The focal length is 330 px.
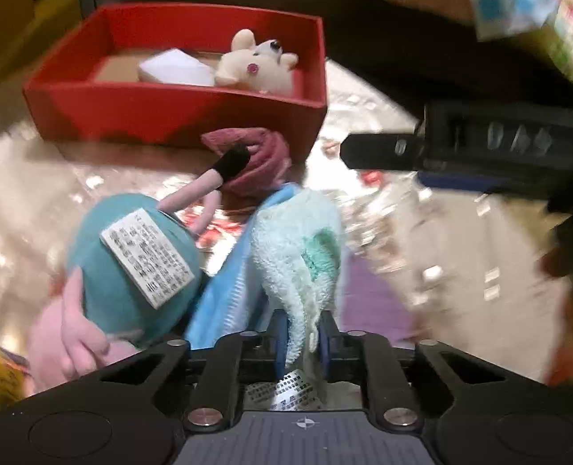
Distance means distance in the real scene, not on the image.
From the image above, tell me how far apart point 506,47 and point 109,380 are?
32.95 inches

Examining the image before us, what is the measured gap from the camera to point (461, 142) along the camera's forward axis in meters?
0.091

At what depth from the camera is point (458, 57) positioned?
0.571 meters

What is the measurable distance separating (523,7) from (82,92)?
30.07 inches

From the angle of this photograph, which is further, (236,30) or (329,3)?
(329,3)

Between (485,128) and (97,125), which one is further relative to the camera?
(97,125)

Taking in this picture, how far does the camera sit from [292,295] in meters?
0.123

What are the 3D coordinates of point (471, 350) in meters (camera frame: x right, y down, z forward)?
(0.160, 0.102, 0.242)

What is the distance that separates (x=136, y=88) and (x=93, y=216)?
129 mm

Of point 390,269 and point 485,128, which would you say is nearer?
point 485,128

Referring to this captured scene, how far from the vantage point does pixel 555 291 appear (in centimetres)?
29.8

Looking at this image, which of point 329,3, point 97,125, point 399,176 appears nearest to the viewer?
point 97,125

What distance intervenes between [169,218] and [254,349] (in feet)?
0.293

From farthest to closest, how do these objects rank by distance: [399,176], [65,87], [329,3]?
[329,3]
[399,176]
[65,87]

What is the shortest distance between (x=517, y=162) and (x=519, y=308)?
27.4cm

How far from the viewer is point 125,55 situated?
0.345 meters

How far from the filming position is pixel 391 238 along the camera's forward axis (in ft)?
0.914

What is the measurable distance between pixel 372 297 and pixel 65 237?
0.247m

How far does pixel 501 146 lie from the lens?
8.4cm

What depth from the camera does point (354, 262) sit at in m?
0.260

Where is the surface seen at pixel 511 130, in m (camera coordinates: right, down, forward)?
(0.069, -0.032, 0.082)

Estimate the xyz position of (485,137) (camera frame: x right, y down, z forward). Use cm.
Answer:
(6.1, -3.0, 8.6)

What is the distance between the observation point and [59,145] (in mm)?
260
